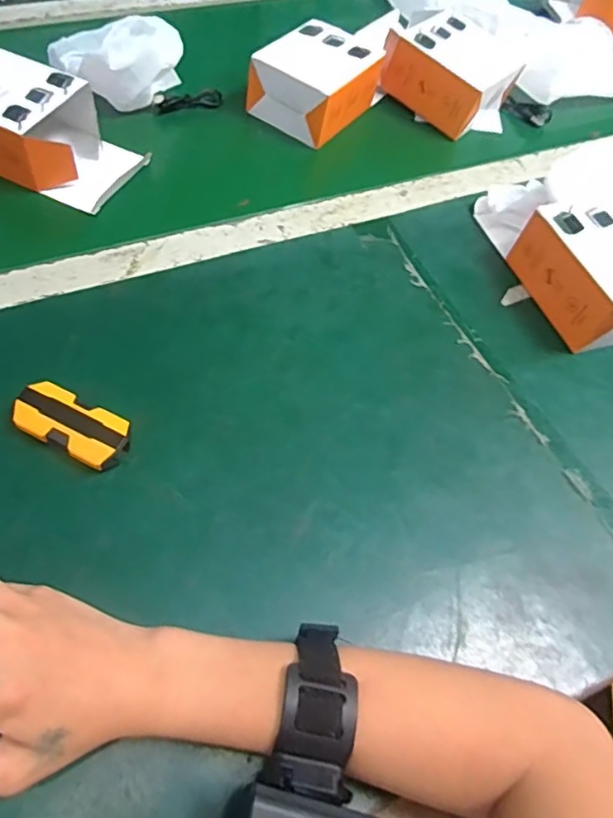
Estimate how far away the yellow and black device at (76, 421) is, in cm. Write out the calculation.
Edge pixels: (15, 398), (124, 451)
Actual size ≈ 8.3 cm
Size in the image = √((124 − 15)² + (451 − 398)²) = 121 px
Focal length ≈ 580 px
Distance from the camera = focal length × actual size / size in the image = 580 × 8.3 / 121 = 39.8 cm
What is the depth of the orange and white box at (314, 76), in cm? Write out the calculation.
Edge pixels: (246, 96), (382, 96)
Actual size ≈ 14.8 cm
Size in the image = 382 − 246 = 136 px
Distance from the camera = focal length × actual size / size in the image = 580 × 14.8 / 136 = 63.1 cm
